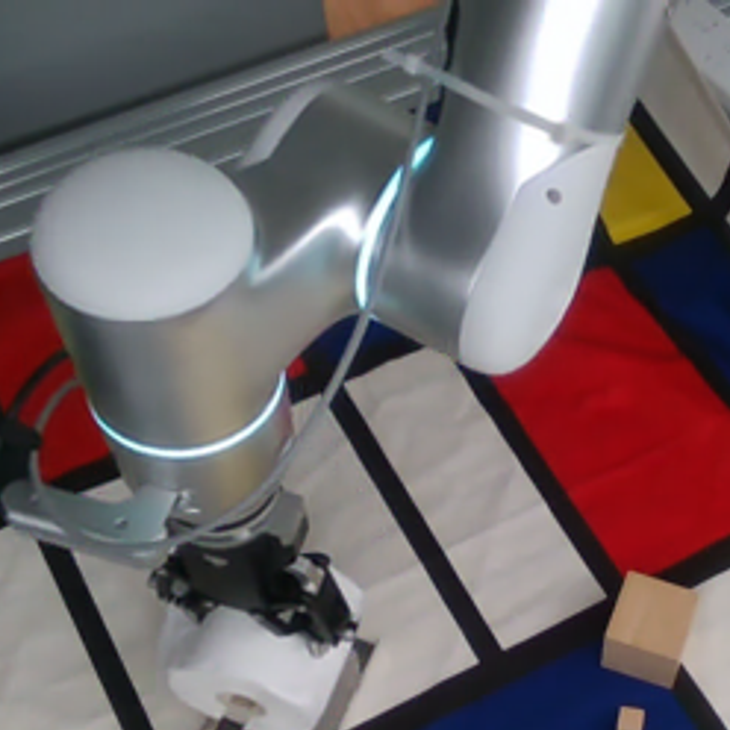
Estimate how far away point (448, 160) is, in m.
0.633
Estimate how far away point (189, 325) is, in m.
0.598
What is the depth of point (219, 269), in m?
0.585
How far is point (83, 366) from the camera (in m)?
0.633
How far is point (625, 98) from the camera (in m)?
0.631
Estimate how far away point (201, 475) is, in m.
0.700
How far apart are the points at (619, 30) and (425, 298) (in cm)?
15.0
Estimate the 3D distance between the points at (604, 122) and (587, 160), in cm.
1.9
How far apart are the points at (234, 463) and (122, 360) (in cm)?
10.9
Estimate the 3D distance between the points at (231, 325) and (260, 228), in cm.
4.7
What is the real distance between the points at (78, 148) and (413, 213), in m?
0.152
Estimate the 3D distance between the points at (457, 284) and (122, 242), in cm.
15.7
